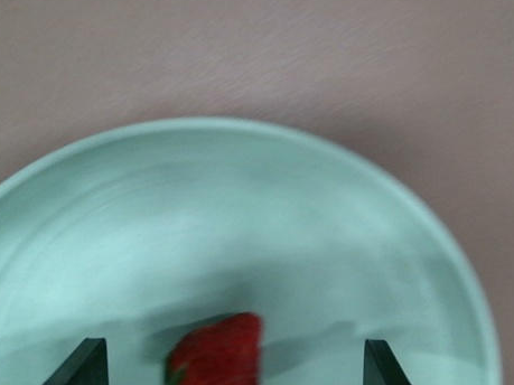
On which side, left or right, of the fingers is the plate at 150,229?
Easy: left.
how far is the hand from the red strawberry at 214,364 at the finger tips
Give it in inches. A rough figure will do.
Close to 1 in.
